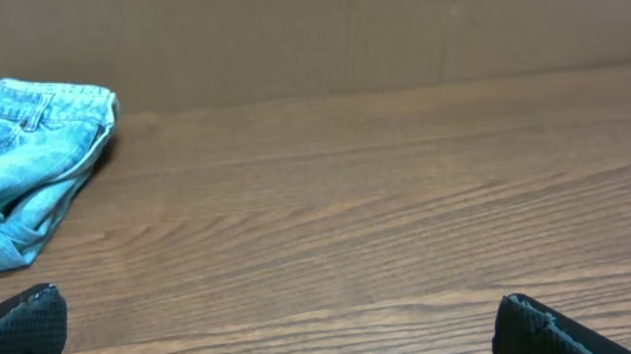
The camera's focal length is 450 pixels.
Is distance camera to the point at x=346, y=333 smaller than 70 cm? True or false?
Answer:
True.
